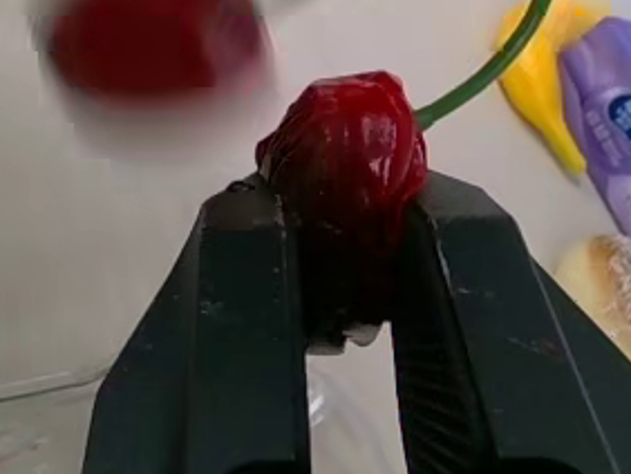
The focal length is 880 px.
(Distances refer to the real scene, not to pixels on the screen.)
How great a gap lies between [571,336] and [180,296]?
32 mm

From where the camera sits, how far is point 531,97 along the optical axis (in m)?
0.49

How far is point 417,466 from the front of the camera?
3.27 inches

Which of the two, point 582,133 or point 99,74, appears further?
point 582,133

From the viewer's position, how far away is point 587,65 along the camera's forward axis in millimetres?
500

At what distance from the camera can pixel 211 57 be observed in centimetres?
9.7

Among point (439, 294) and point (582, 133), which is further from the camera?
point (582, 133)

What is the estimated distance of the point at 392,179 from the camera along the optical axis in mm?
84

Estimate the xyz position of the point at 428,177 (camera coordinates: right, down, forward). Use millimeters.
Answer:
(11, -6, 92)

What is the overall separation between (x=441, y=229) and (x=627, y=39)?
46.0 cm

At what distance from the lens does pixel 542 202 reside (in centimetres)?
45.8

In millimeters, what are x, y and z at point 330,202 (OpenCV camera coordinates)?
(1, -3, 84)

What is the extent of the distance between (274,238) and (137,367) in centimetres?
1.7

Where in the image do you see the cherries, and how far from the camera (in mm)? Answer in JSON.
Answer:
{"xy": [347, 139], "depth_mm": 82}

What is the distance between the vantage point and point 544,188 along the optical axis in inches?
18.35

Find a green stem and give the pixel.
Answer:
[540, 7]

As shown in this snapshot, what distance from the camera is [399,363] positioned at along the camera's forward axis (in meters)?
0.09

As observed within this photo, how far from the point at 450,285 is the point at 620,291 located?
353 millimetres
